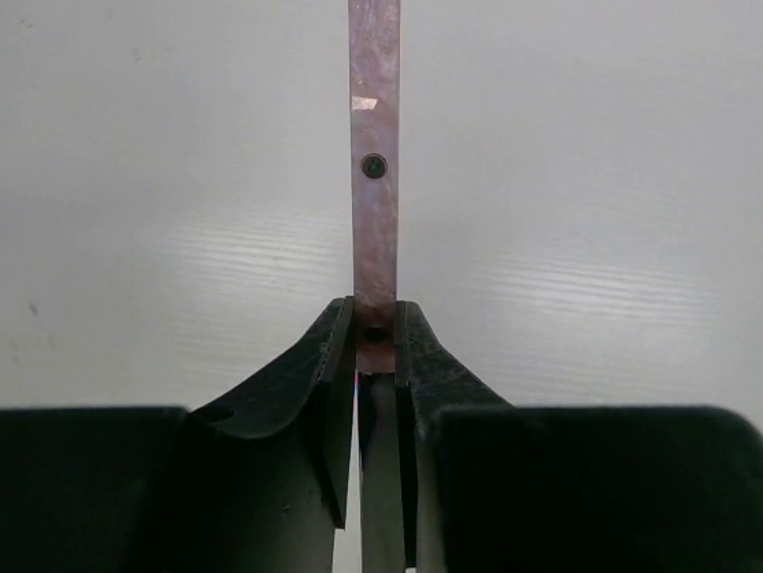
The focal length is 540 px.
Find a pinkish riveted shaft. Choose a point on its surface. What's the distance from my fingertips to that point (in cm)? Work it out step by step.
Where the fingertips would meet: pixel (375, 310), depth ≈ 14.9 cm
Pinkish riveted shaft: pixel (376, 122), depth ≈ 12.4 cm
Forward = object depth - fingertip depth = 12.4 - 14.9 = -2.5 cm
Right of the fingertips ≈ 0.1 cm
Down from the fingertips ≈ -4.6 cm
Distance = √(forward² + right² + down²) = √((-2.5)² + 0.1² + (-4.6)²) = 5.2 cm
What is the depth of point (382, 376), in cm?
13.9
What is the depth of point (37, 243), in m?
0.285
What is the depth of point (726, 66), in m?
0.302
